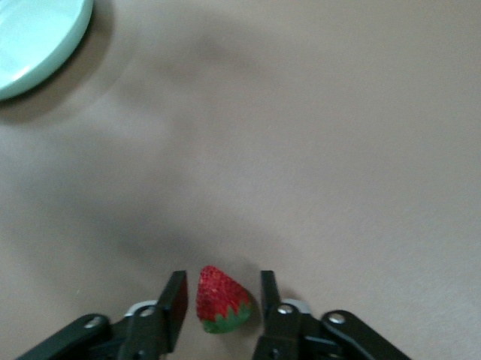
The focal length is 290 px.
Verify: width of the speckled skin at (221, 299) > 6 centimeters?
Nope.
